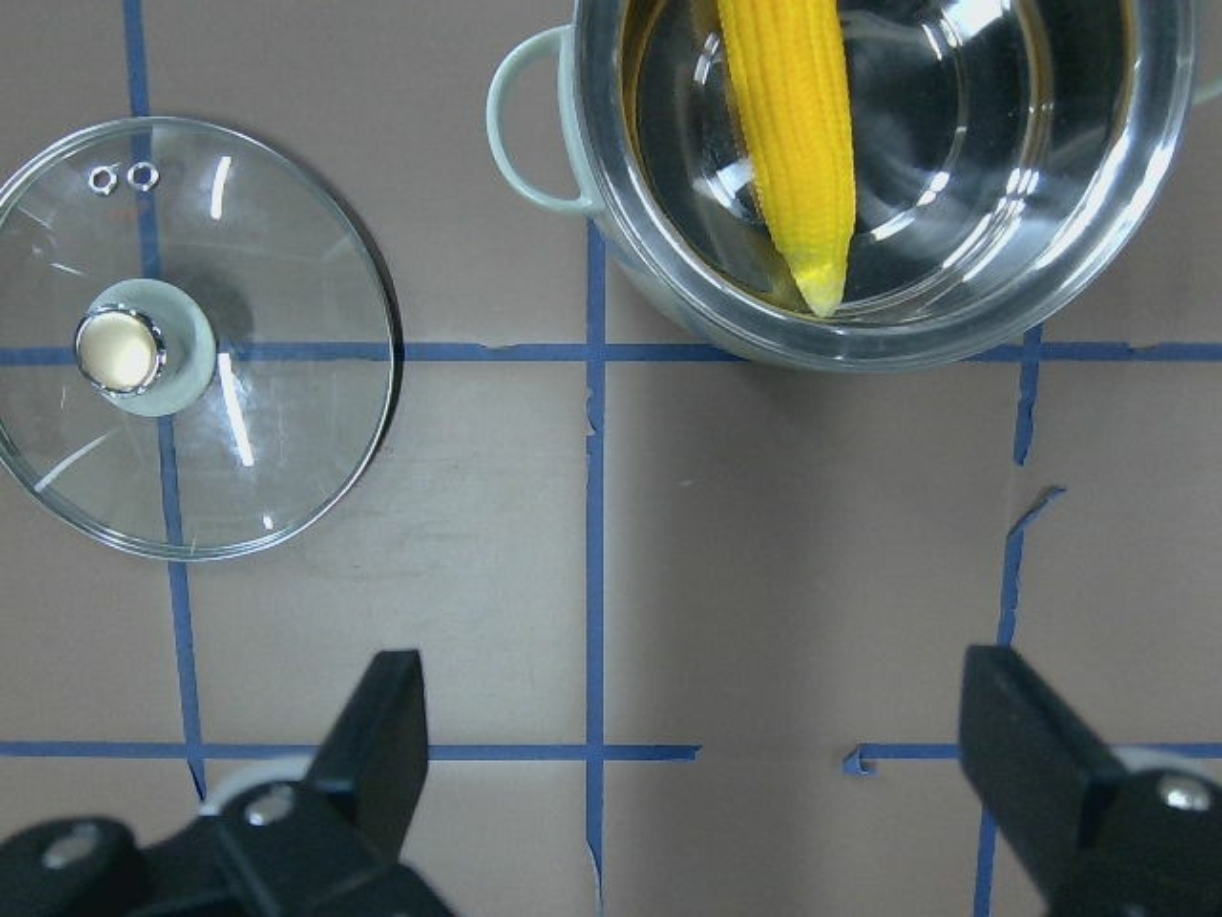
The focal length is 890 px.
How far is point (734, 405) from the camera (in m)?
0.50
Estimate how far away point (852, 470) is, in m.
0.50
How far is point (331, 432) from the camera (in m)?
0.50
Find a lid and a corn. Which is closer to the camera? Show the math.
Lid: at (193, 363), depth ≈ 45.5 cm
Corn: at (795, 134), depth ≈ 37.8 cm
Compare the depths: 37.8 < 45.5
Closer: corn
